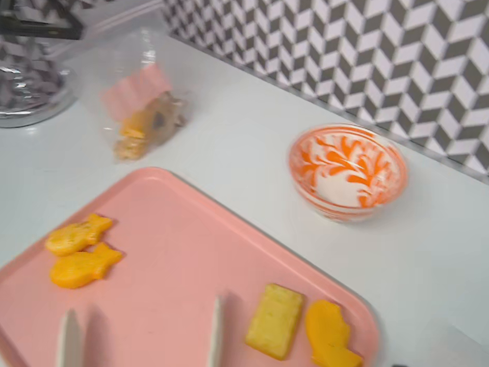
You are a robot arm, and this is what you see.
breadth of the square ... 4cm
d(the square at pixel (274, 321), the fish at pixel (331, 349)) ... 5cm
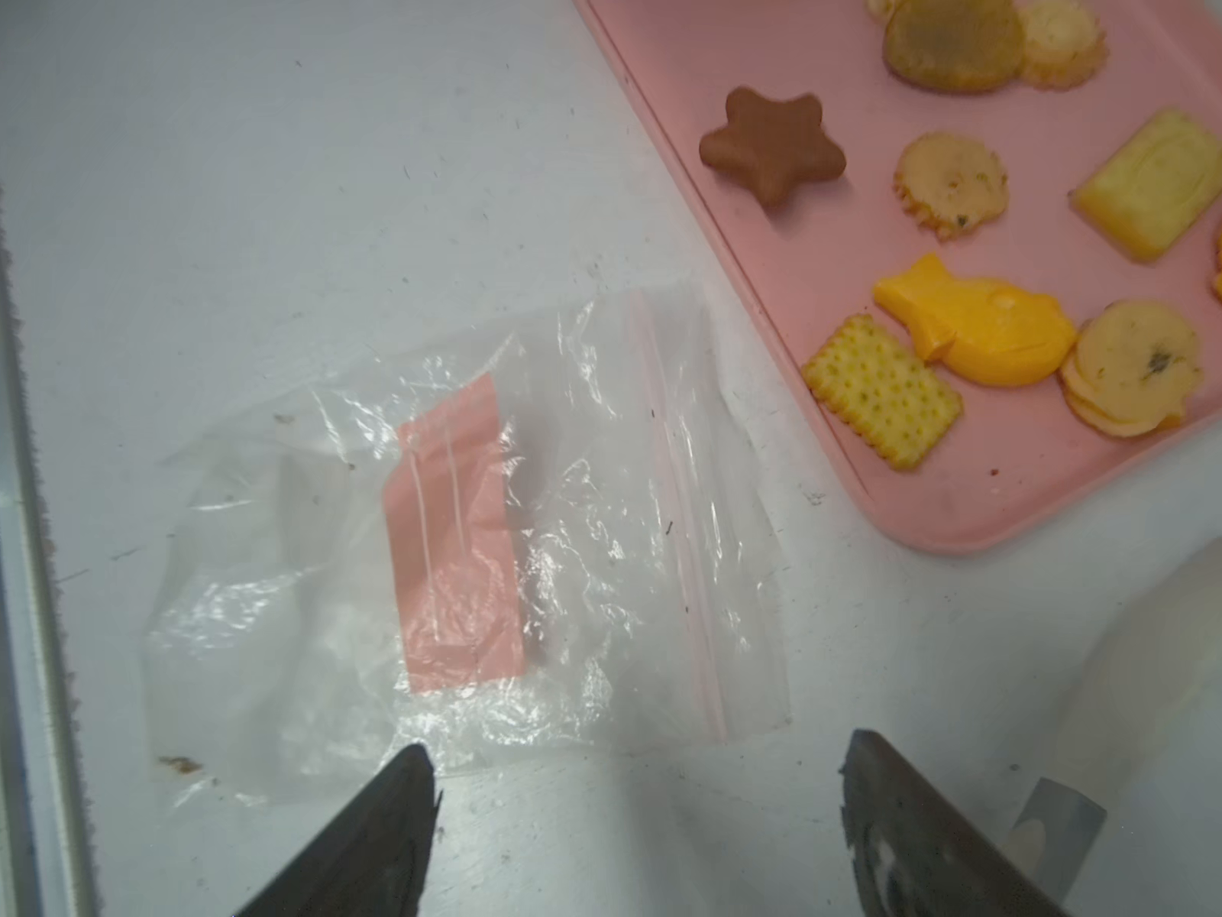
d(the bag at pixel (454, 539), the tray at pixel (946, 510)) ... 17cm
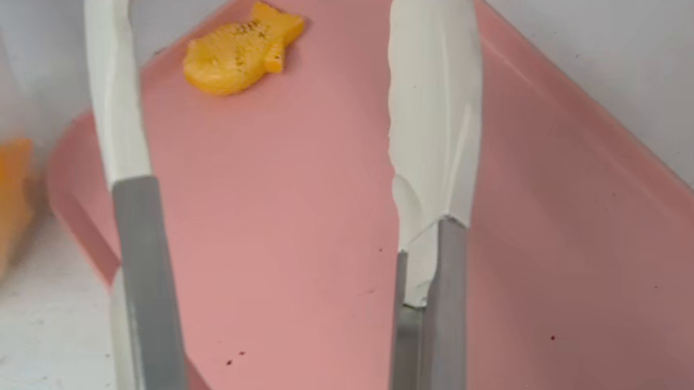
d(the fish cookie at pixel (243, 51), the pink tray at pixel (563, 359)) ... 20cm
